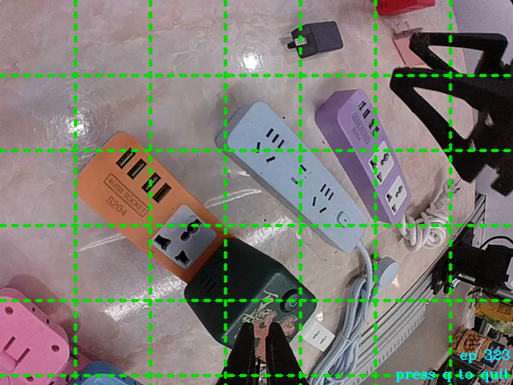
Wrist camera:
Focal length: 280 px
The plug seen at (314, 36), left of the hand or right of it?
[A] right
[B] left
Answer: [A]
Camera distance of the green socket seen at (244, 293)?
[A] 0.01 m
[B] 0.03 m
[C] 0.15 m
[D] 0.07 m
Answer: [C]
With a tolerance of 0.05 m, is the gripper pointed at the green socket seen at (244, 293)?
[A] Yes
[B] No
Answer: [A]
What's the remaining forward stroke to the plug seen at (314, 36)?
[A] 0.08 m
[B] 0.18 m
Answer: [B]
